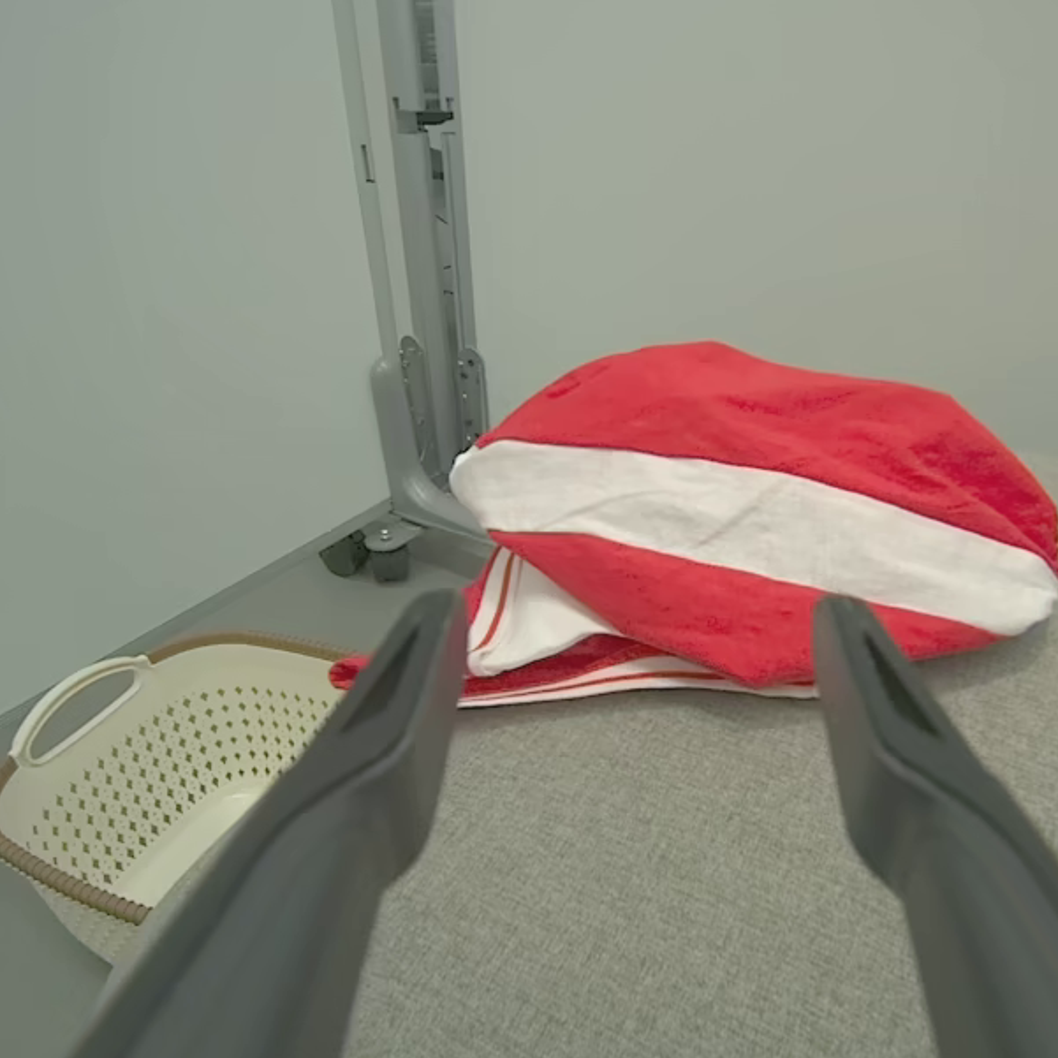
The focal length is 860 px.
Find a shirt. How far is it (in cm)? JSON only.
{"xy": [754, 495], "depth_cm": 30.5}
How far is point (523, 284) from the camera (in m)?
0.949
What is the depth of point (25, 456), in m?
0.668
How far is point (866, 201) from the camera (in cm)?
74.0
